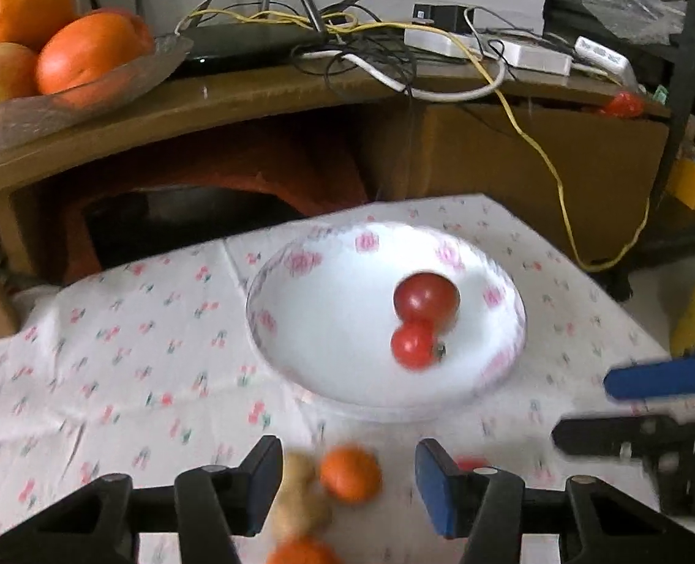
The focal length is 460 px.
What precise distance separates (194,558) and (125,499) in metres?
0.03

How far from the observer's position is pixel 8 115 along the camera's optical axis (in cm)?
22.8

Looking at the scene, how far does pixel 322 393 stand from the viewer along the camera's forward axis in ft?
0.84

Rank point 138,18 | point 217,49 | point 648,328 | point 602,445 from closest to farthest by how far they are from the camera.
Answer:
point 602,445, point 138,18, point 217,49, point 648,328

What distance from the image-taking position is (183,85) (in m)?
0.38

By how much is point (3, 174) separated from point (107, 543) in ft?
1.05

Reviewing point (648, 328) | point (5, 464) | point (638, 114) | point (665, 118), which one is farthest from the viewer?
point (648, 328)

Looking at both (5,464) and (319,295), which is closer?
(5,464)

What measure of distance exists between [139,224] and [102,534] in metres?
0.43

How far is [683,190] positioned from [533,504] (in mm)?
1144

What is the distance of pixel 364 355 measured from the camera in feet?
0.96

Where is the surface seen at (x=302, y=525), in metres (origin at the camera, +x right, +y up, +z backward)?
(-0.022, -0.114, -0.192)

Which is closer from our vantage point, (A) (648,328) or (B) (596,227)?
(B) (596,227)

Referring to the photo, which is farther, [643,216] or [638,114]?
[643,216]

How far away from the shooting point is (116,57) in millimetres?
267

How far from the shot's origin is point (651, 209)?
2.231ft

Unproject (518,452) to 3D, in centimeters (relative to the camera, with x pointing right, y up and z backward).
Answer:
(10.1, -9.8, -24.0)

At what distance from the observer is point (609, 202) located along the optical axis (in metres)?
0.59

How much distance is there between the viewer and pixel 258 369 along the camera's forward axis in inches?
11.51

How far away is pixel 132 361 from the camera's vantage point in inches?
11.51

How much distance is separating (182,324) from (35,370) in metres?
0.12

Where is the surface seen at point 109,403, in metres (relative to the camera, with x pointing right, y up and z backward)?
(-0.156, -0.076, -0.262)

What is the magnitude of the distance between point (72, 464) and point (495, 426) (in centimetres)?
26.2
